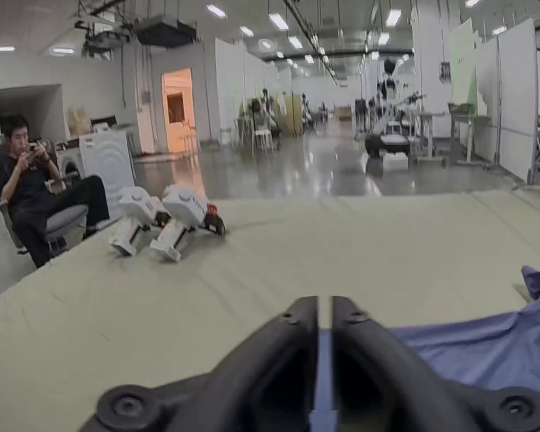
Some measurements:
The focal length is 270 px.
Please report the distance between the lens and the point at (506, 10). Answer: 336.2 cm.
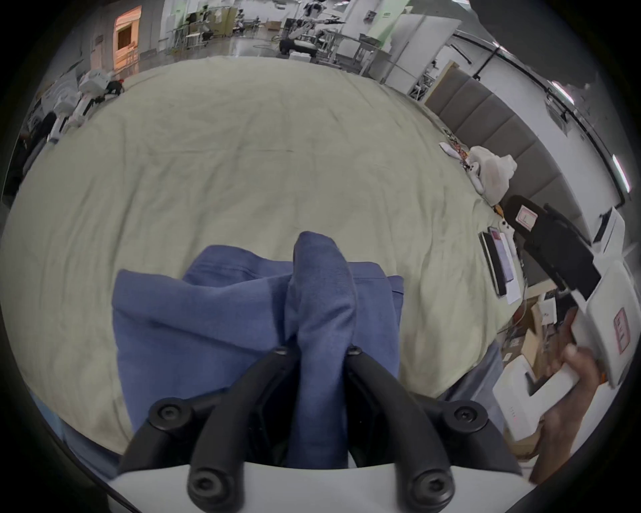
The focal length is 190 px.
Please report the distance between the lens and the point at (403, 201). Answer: 26.7 cm.
